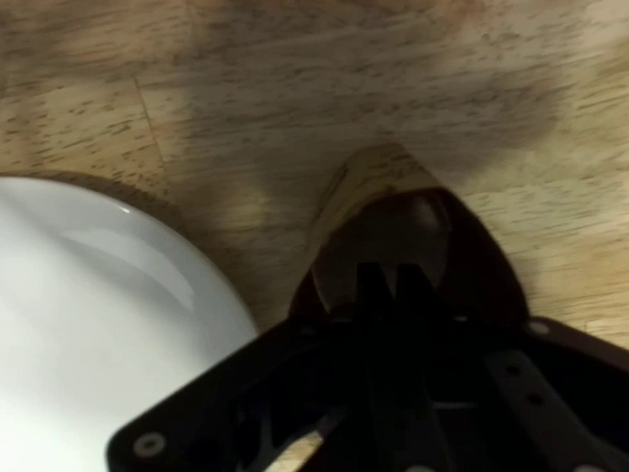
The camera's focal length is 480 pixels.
Estimate the camera's range to the white plate located at column 31, row 309.
A: 0.193 metres B: 0.091 metres
Answer: A
Estimate the distance from the camera to the surface at column 487, row 54.
A: 0.156 metres B: 0.100 metres
Answer: A
Checking: how far is the surface at column 438, row 83 from my camera right now?
A: 0.160 metres B: 0.091 metres
Answer: A
